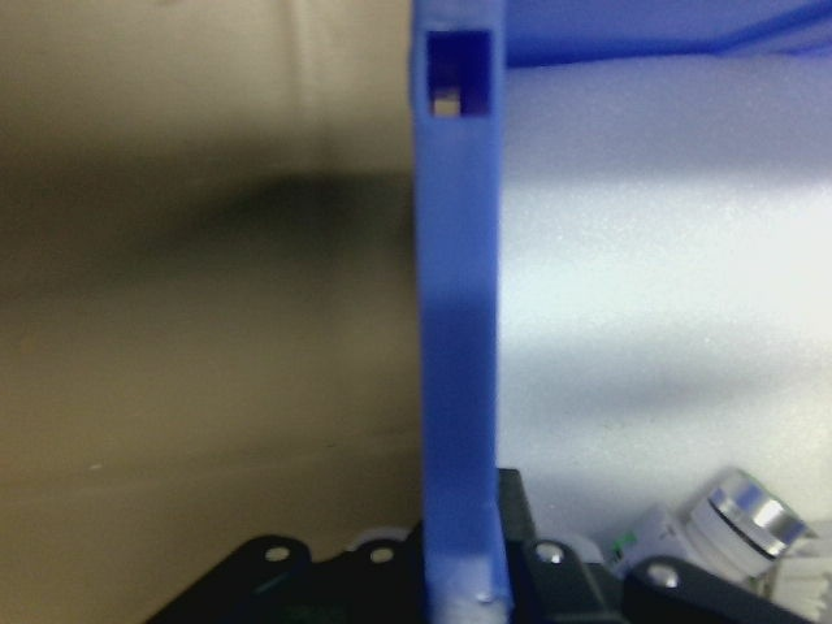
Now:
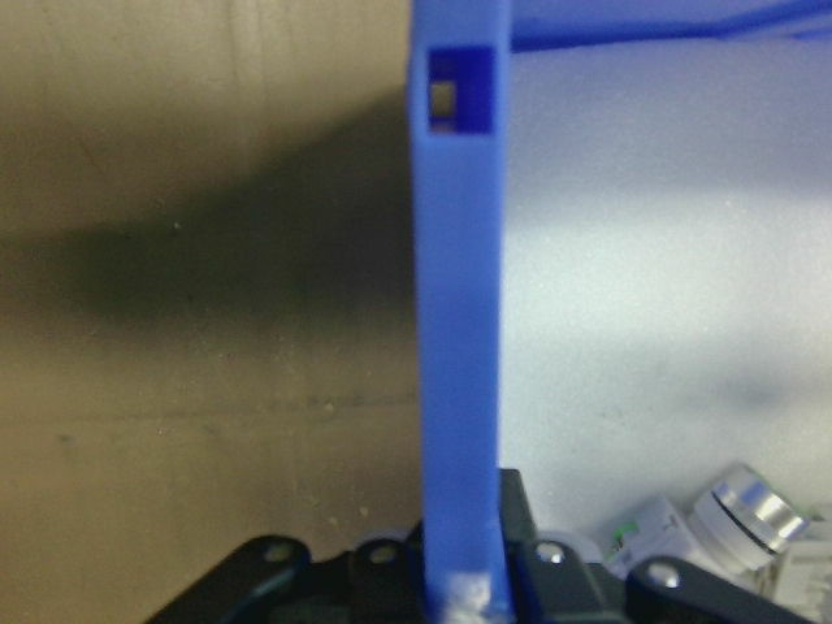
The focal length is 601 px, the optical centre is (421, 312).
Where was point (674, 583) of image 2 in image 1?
on the gripper
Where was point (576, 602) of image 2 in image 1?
on the gripper
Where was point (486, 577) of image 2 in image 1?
moved
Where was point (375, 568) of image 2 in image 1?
on the gripper
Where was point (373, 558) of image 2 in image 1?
on the gripper
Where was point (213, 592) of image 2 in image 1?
on the gripper
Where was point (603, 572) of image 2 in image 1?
on the gripper
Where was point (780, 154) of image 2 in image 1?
out of view
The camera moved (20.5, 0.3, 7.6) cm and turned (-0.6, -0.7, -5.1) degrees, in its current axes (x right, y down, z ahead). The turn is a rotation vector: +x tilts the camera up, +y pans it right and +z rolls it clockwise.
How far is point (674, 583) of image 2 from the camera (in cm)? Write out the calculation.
In image 1: it moves with the camera, so can't triangulate
Depth by eye ≈ 10.1 cm
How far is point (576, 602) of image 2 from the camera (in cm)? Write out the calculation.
In image 1: it moves with the camera, so can't triangulate
Depth by eye ≈ 9.5 cm
